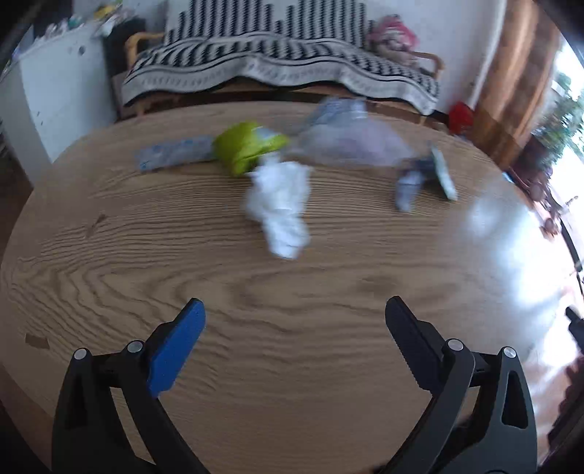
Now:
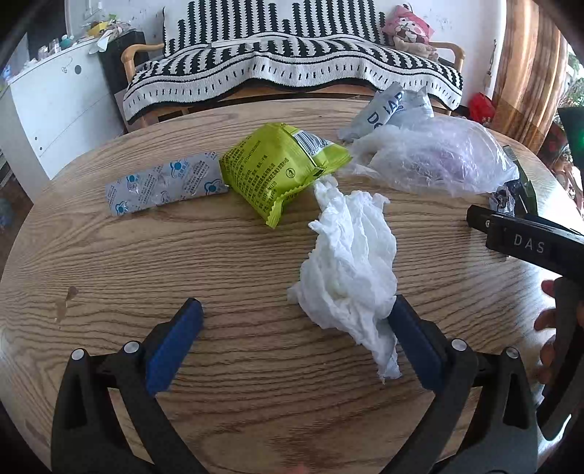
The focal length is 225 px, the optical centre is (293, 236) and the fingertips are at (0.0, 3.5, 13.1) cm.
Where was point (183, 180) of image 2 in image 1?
[189, 151]
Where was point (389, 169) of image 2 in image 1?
[316, 151]
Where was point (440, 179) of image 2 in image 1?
[350, 157]
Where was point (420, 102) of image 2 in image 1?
[350, 108]
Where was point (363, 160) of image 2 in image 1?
[300, 145]
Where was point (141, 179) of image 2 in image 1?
[162, 148]
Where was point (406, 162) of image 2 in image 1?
[327, 147]
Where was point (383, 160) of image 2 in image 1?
[312, 145]
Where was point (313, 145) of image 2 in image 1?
[265, 135]
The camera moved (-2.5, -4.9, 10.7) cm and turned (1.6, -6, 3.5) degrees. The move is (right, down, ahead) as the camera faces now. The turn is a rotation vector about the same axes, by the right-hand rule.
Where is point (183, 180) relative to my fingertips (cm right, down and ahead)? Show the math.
Same point in image 1: (189, 151)
Lens distortion: too large to triangulate
Depth ≈ 14.7 cm
Right of the camera ≈ -8.0 cm
Down from the camera ≈ -4.1 cm
Offset = (right, down, depth) - fingertips = (-8.0, -4.1, 14.7) - (0.0, 3.5, 13.1) = (-8.0, -7.6, 1.6) cm
Between the fingers? no
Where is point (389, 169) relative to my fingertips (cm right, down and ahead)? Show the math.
Same point in image 1: (316, 151)
Lens distortion: too large to triangulate
Depth ≈ 15.7 cm
Right of the camera ≈ 7.5 cm
Down from the camera ≈ -5.1 cm
Offset = (right, down, depth) - fingertips = (7.5, -5.1, 15.7) - (0.0, 3.5, 13.1) = (7.5, -8.6, 2.6) cm
Between the fingers? no
